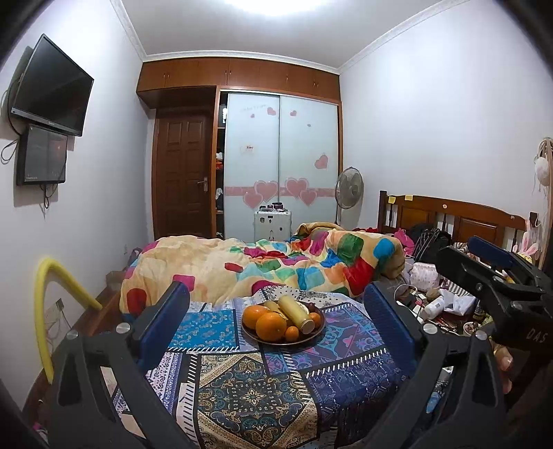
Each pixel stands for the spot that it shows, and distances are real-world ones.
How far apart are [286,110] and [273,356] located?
2.484 m

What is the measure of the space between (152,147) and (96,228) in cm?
163.7

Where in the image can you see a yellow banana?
(275, 308)

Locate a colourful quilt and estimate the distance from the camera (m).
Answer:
(277, 266), 0.948 m

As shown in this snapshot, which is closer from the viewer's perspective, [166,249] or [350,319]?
[350,319]

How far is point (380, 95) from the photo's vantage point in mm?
1660

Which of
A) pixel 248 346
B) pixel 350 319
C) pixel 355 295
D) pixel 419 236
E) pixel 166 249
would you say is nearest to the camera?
pixel 248 346

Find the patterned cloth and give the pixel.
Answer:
[256,390]

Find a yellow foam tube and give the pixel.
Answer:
(39, 311)

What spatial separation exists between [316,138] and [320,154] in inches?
8.35

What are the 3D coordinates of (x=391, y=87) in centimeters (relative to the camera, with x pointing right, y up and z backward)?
(107.6, 127.3, -147.8)

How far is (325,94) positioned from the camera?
7.600ft

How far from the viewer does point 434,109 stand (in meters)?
1.087

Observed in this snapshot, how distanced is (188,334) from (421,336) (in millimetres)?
479

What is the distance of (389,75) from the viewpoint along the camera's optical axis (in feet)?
4.778

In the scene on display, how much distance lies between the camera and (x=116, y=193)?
5.443 feet

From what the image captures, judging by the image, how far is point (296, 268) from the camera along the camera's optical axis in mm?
887

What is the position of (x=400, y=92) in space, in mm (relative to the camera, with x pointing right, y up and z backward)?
(1096, 1157, -1391)

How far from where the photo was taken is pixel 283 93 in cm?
218.1

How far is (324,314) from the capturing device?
19.90 inches
